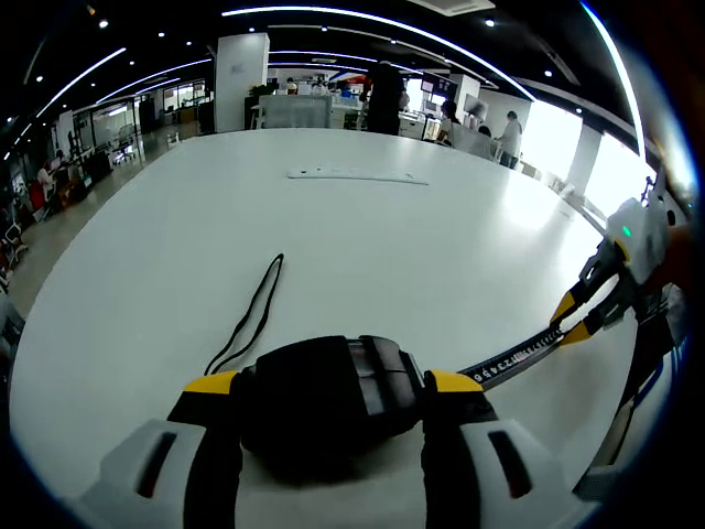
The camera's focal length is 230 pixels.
Is the surface at (432, 266) or is the surface at (218, 347) the farther one from the camera?
Answer:
surface at (432, 266)
How much farther away does the surface at (294, 86) sit than the surface at (210, 288) (metres)?
Answer:
4.05
I'm trying to figure out if the surface at (187, 118) or the surface at (441, 385) is closer to the camera. Which?
Answer:
surface at (441, 385)
The surface at (210, 288) from the surface at (219, 233), distance (metres)?
Answer:
0.09
